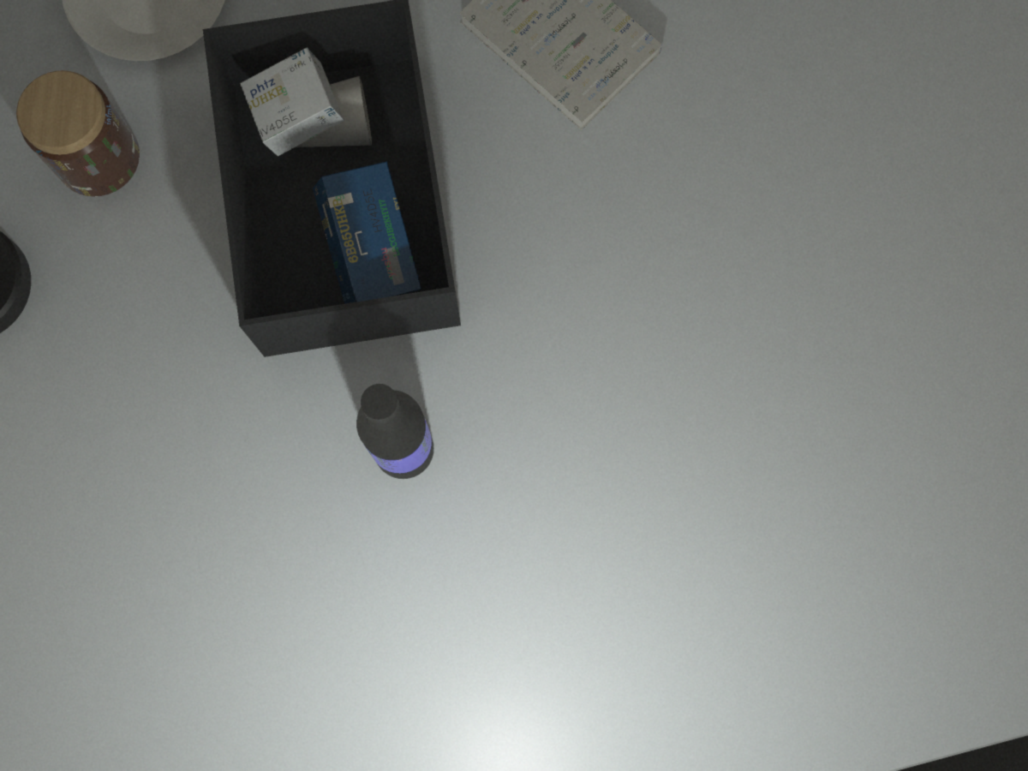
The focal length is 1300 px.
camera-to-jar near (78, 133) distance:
1.2 metres
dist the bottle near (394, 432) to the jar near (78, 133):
0.4 metres
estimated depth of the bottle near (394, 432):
1.1 metres
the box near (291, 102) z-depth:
1.3 metres
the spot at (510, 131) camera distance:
1.4 metres
